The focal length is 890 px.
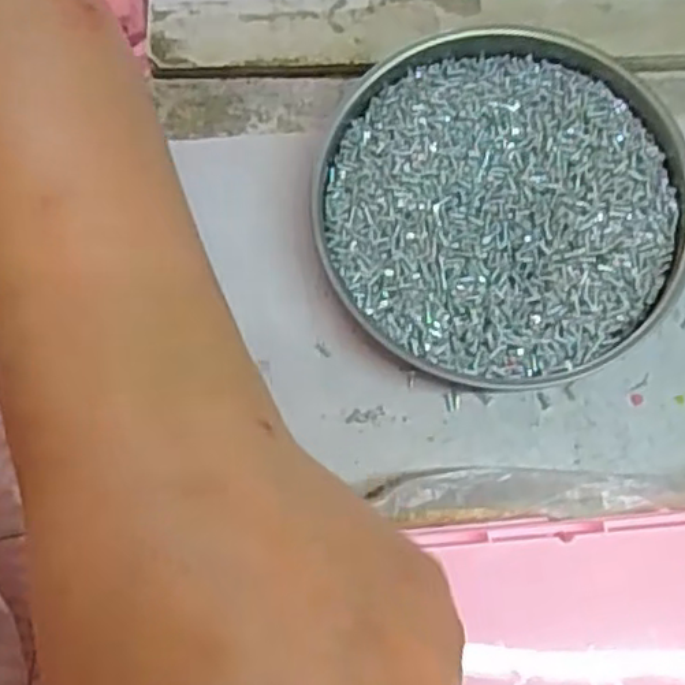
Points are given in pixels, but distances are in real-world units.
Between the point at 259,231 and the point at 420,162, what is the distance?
0.068 meters

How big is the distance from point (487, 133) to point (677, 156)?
0.234 ft

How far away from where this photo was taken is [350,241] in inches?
12.79

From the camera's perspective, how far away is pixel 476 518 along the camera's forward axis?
0.276 meters

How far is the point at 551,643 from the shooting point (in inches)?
9.67

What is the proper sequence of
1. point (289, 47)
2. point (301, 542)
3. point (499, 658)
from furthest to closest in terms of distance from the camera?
point (289, 47) → point (499, 658) → point (301, 542)

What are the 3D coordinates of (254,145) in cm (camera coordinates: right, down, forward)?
(-3.4, -7.8, 35.5)

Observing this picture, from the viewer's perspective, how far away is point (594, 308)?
0.315 metres

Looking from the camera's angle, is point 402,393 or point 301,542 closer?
point 301,542

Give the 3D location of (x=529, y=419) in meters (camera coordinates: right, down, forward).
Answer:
(0.069, 0.028, 0.321)

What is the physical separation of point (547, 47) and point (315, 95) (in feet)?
0.302

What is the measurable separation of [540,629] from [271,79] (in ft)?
0.769

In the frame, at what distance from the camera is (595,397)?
32.2 cm

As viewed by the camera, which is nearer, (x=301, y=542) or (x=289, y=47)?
(x=301, y=542)

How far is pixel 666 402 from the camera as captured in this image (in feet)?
1.053

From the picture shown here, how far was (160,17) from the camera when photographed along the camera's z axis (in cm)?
36.1

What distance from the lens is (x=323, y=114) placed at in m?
0.355

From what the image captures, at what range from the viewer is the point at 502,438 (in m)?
0.320

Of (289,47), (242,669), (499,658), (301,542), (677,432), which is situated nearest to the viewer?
(242,669)

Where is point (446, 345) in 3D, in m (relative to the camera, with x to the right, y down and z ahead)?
(0.037, 0.001, 0.315)

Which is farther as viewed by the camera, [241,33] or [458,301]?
[241,33]

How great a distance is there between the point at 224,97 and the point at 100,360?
0.210m

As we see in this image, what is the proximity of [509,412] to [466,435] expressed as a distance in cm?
1.8
